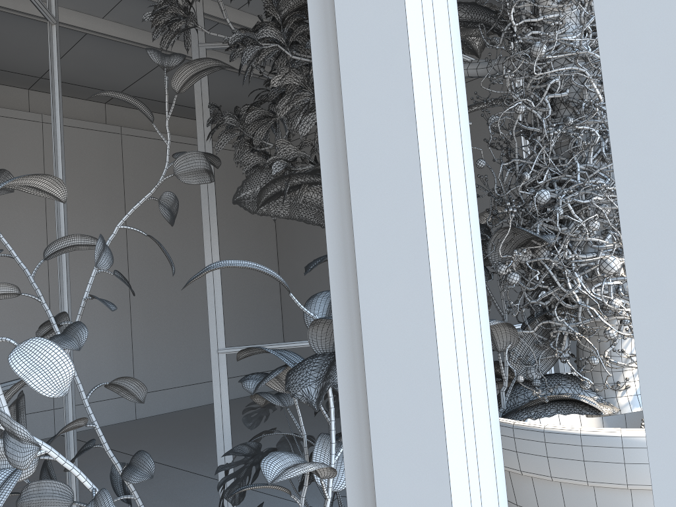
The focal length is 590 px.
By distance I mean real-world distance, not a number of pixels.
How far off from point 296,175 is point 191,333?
23.5ft

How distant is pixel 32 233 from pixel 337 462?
698 cm

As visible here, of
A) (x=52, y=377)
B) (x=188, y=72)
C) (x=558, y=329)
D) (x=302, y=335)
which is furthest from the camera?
(x=302, y=335)

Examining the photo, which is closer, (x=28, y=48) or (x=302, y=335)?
(x=28, y=48)

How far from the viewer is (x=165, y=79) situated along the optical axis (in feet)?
4.35

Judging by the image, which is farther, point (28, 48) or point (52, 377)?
point (28, 48)

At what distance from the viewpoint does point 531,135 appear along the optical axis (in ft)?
3.45

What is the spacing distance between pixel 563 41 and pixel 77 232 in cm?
729

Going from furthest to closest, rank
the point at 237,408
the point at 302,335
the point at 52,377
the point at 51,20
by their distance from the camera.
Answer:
the point at 302,335 > the point at 237,408 > the point at 51,20 > the point at 52,377

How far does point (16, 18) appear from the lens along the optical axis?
18.9 feet

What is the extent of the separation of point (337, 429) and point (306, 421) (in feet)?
2.10

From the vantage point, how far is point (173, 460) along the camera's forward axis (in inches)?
207

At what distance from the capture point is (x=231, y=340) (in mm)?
8686

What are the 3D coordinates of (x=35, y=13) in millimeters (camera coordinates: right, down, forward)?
(-2814, -2231, 5442)

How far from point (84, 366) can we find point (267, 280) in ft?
10.1

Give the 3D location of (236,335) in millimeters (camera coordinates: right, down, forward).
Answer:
(-1525, 1219, 8754)

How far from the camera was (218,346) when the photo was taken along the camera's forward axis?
2.03 metres

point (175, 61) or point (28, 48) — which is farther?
point (28, 48)

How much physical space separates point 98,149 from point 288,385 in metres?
7.59

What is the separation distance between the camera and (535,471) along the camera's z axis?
2.82 ft

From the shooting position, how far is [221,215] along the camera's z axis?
347 inches

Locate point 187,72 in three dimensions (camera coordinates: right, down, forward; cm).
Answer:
(-33, -40, 128)

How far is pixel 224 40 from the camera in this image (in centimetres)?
154
